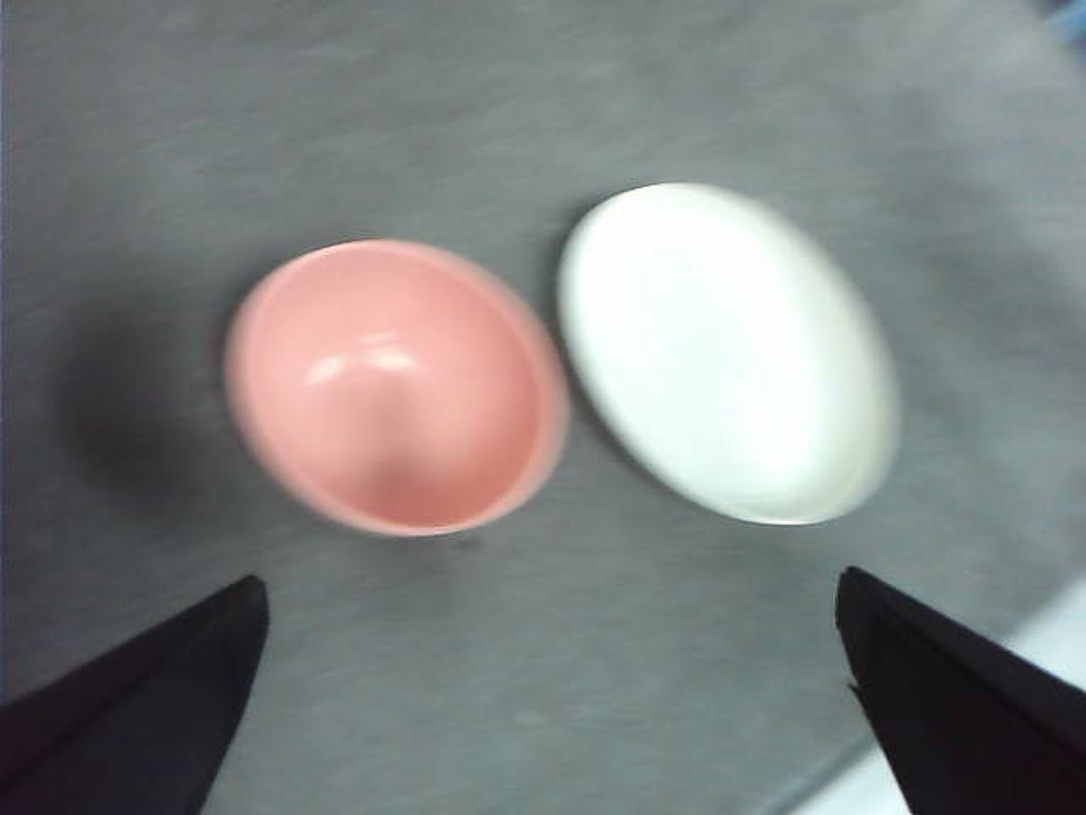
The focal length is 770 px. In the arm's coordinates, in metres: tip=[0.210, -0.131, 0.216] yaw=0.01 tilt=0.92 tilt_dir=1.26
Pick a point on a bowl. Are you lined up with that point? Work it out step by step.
Bowl: at (394, 387)
Going straight down, the gripper lands at: (355, 729)
Error right in the image: about -0.003 m
Error up in the image: about 0.135 m
Image right, in the arm's axes = (cos(yaw), sin(yaw)) = (cos(0.01), sin(0.01)) = (1.000, 0.010)
Image up, in the arm's axes = (-sin(yaw), cos(yaw)) = (-0.010, 1.000)
Move = error right * image right + error up * image up = -0.003 * (1.000, 0.010) + 0.135 * (-0.010, 1.000) = (-0.004, 0.135) m
New position = tip + move = (0.210, -0.131) + (-0.004, 0.135) = (0.206, 0.004) m
Distance to move = sqrt((-0.004)^2 + 0.135^2) = 0.135 m
Lined up (within 0.02 m)? 0.135 >= 0.02, so no
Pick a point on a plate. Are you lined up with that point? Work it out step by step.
Plate: at (730, 348)
Going straight down, the gripper lands at: (355, 729)
Error right in the image: about 0.182 m
Error up in the image: about 0.203 m
Image right, in the arm's axes = (cos(yaw), sin(yaw)) = (cos(0.01), sin(0.01)) = (1.000, 0.010)
Image up, in the arm's axes = (-sin(yaw), cos(yaw)) = (-0.010, 1.000)
Move = error right * image right + error up * image up = 0.182 * (1.000, 0.010) + 0.203 * (-0.010, 1.000) = (0.180, 0.205) m
New position = tip + move = (0.210, -0.131) + (0.180, 0.205) = (0.390, 0.074) m
Distance to move = sqrt(0.180^2 + 0.205^2) = 0.273 m
Lined up (within 0.02 m)? 0.273 >= 0.02, so no
